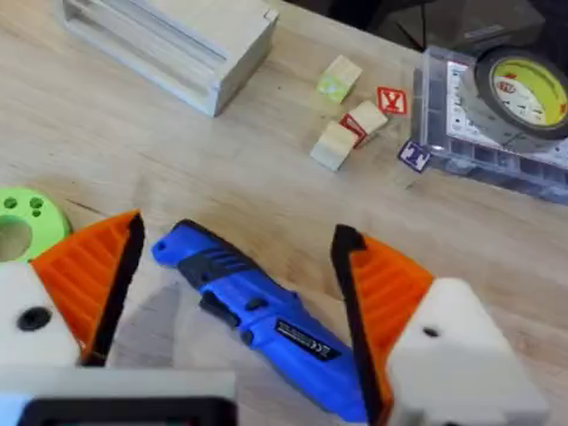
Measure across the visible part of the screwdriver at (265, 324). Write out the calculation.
Real size ≈ 5.2 cm
Edge pixels: (247, 346), (294, 292)
Apparent size = √((294 - 247)² + (346 - 292)²) = 72 px
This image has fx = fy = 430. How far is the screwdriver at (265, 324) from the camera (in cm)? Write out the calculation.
Depth = focal length × real size / apparent size = 430 × 5.2 / 72 = 31.1 cm
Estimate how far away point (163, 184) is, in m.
0.39
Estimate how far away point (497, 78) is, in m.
0.45
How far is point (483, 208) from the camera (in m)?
0.43
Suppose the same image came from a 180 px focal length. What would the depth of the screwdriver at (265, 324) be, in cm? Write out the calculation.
Depth = focal length × real size / apparent size = 180 × 5.2 / 72 = 13.0 cm
